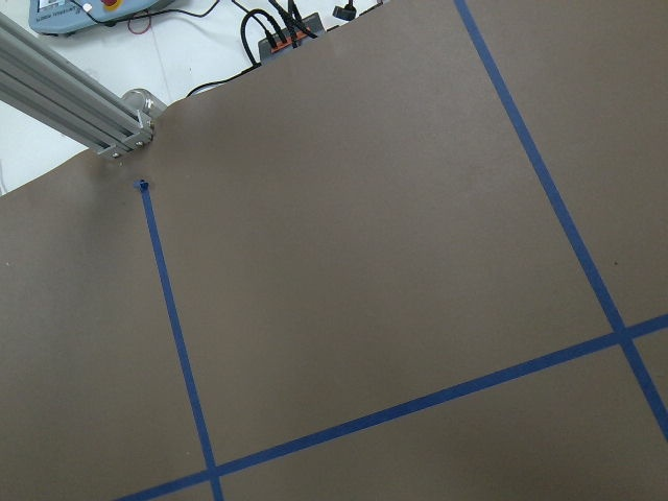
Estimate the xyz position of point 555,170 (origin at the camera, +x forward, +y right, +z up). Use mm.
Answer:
(442, 202, 72)

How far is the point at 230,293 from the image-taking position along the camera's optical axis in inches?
19.95

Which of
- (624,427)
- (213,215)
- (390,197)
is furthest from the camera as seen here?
(213,215)

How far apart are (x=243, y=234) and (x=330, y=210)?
98 mm

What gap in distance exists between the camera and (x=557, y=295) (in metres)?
0.420

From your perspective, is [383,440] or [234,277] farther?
[234,277]

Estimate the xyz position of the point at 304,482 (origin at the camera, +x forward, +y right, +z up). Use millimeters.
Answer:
(447, -29, -216)

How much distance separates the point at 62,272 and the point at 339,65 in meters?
0.404

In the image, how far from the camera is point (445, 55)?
0.495 m

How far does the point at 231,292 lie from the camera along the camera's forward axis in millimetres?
507

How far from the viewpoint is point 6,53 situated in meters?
0.398

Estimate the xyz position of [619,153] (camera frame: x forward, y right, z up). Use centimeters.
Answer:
(42.9, 25.3, 8.5)

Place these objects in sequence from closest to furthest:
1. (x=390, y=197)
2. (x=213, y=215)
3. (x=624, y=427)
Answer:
(x=624, y=427) < (x=390, y=197) < (x=213, y=215)

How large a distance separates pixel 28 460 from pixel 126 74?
55.0cm

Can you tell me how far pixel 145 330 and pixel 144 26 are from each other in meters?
0.505

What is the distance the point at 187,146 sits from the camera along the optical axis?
22.01 inches

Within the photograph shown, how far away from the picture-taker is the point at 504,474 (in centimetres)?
40.3

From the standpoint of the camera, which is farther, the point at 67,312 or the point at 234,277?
the point at 67,312

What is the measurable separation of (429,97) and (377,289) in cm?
20.2

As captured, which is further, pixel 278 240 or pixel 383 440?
pixel 278 240

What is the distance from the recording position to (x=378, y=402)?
443 millimetres

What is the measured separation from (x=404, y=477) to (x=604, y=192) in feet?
1.009

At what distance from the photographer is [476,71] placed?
1.581 ft
